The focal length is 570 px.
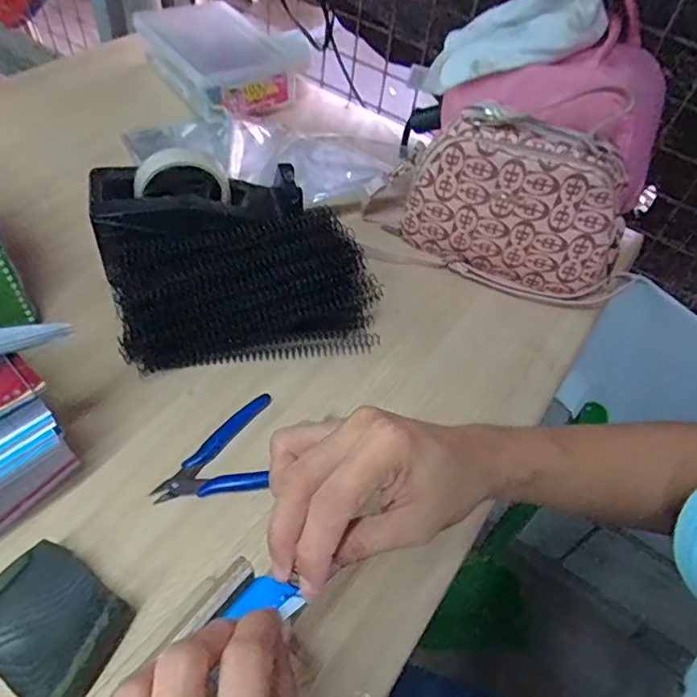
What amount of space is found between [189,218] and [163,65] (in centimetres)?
42.9

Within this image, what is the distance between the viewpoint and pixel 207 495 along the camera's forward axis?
443mm

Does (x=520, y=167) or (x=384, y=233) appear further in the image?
(x=384, y=233)

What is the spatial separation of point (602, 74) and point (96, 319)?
0.556 meters

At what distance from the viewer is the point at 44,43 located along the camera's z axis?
1.269m

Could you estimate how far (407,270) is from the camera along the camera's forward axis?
64.2 centimetres

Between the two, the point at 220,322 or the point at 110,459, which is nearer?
the point at 110,459

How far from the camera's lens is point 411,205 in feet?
2.065

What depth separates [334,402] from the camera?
52.1cm

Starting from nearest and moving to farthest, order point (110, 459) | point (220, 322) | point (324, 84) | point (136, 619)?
point (136, 619) → point (110, 459) → point (220, 322) → point (324, 84)

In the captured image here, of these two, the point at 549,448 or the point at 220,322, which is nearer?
the point at 549,448

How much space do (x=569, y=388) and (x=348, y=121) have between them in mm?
562

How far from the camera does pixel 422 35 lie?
2.611 feet

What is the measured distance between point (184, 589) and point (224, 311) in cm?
24.3

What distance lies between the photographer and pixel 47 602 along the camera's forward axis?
14.40 inches

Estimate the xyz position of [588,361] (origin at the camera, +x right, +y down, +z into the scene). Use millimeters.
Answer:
(387, 21, 917)

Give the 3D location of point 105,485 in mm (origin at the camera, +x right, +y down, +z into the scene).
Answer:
(-187, 106, 439)

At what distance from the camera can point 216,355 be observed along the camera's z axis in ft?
1.735

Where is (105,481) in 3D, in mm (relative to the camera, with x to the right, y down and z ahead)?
(-188, 103, 441)

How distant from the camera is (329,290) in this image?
54.9 cm

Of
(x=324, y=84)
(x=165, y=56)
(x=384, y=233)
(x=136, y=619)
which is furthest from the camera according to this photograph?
(x=324, y=84)

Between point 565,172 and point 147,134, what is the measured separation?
1.984 ft

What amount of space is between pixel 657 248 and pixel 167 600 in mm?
764
